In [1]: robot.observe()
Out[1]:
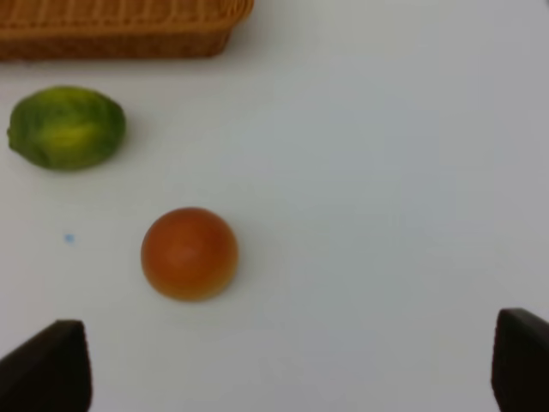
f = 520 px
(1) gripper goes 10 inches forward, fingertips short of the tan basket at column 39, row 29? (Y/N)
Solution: Y
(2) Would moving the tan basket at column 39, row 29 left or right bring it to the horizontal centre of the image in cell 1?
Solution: right
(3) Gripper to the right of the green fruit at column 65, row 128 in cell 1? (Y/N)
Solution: Y
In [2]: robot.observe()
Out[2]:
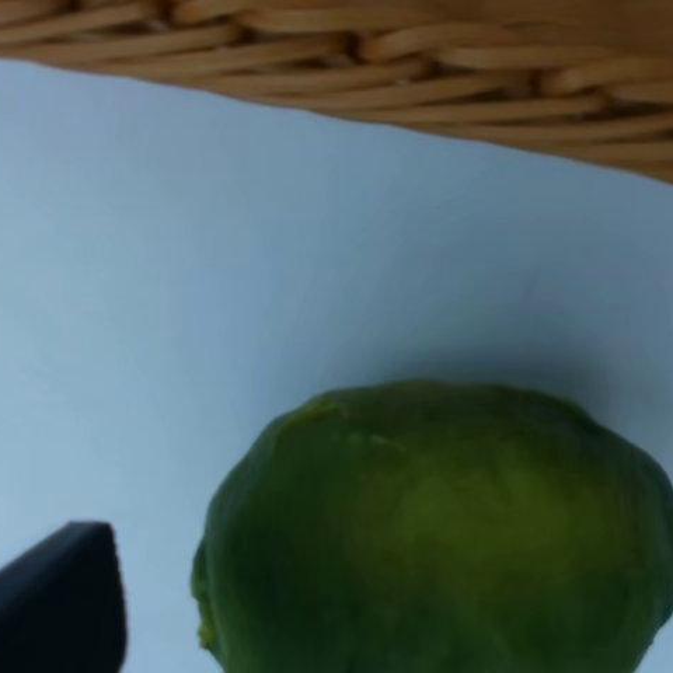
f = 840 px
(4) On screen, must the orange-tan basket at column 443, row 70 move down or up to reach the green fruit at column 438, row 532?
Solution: down
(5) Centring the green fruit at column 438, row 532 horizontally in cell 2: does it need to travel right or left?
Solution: left
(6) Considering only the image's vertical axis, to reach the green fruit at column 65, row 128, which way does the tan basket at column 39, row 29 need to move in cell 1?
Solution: down
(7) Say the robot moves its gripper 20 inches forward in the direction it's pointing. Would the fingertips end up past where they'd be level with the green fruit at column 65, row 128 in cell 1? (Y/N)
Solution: Y
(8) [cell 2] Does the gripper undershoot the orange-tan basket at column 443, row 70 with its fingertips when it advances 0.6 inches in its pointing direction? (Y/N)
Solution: Y
